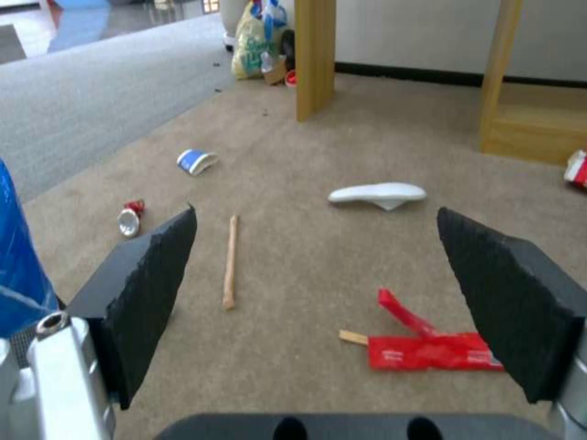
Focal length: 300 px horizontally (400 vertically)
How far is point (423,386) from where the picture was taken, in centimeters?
About 46.2cm

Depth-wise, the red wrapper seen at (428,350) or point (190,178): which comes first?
The red wrapper seen at (428,350)

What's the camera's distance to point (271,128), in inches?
About 48.2in

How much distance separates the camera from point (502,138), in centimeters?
About 93.9cm

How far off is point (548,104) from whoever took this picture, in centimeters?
About 99.9cm

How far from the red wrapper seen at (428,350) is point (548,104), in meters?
About 0.957m

